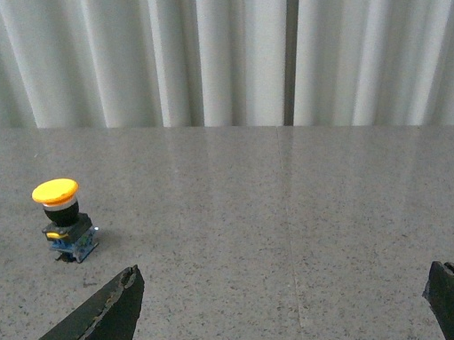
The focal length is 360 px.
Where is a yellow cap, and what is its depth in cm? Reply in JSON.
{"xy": [55, 192], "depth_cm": 32.0}
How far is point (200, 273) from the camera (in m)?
0.331
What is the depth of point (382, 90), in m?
0.684
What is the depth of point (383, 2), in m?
0.588
